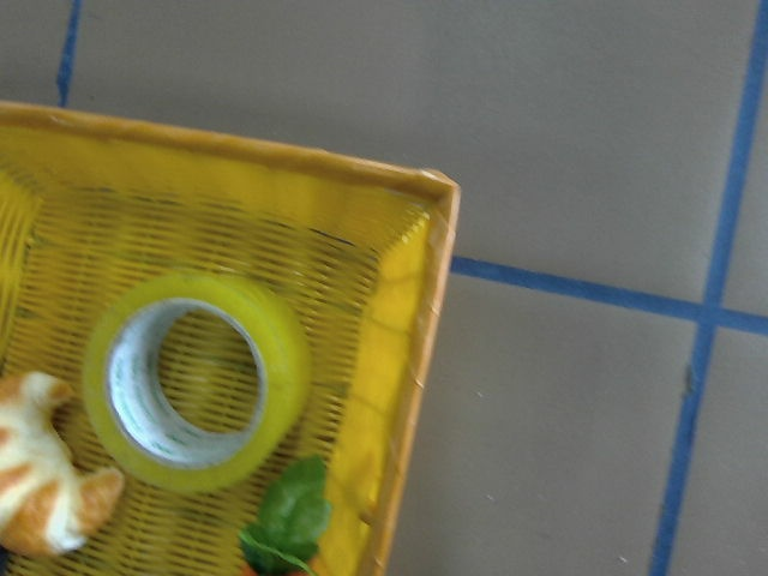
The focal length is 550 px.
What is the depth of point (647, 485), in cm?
30.3
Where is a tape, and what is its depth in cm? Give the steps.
Position in the image: (169, 453)
Edge pixels: (84, 378), (307, 388)
Size in pixels = √((307 − 84)² + (388 − 378)²) = 223 px
Physical size ≈ 11.2 cm
Distance = focal length × physical size / size in pixels = 550 × 11.2 / 223 = 27.6 cm
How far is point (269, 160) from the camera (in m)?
0.264
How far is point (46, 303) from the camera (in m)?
0.334
